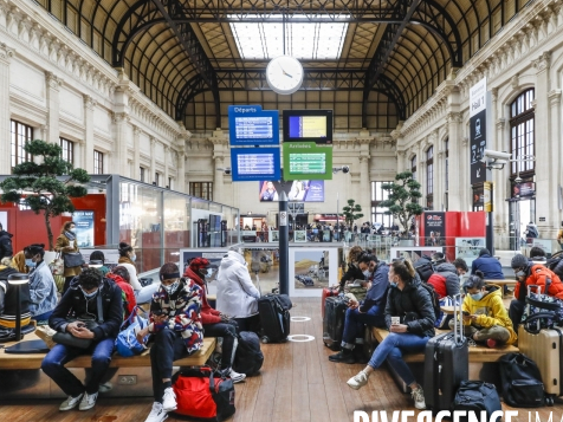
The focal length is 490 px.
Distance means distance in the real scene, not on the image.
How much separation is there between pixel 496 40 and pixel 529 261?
62.7 ft

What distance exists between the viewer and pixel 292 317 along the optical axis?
894cm

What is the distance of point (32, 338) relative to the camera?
5547 millimetres

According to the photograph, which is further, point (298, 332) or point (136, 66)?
point (136, 66)

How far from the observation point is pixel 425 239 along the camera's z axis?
43.3 ft

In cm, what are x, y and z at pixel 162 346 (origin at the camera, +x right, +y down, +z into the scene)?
(-106, 122, 442)

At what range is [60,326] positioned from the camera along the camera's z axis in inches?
183

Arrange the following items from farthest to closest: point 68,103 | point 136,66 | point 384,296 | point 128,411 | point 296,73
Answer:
point 136,66 → point 68,103 → point 296,73 → point 384,296 → point 128,411

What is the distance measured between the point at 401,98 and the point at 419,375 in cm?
3994

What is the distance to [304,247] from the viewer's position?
34.4 ft

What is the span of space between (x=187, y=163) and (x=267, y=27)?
17122mm

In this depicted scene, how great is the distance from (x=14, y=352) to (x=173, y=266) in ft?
5.96

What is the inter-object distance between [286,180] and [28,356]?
553 centimetres

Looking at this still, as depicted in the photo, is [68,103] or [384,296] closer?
[384,296]

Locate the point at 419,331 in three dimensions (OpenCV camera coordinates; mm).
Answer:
(1349, 1180, 4705)

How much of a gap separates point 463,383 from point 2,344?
4.68 meters

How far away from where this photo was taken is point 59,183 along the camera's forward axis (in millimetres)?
11631

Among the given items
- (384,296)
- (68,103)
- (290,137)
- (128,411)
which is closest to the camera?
(128,411)

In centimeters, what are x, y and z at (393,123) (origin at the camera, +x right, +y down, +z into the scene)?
(1022, -799, 4401)

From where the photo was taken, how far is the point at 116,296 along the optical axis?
4.75 m

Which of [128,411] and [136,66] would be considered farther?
[136,66]

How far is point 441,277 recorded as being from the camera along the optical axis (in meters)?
6.93

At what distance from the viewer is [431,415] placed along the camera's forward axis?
14.2ft
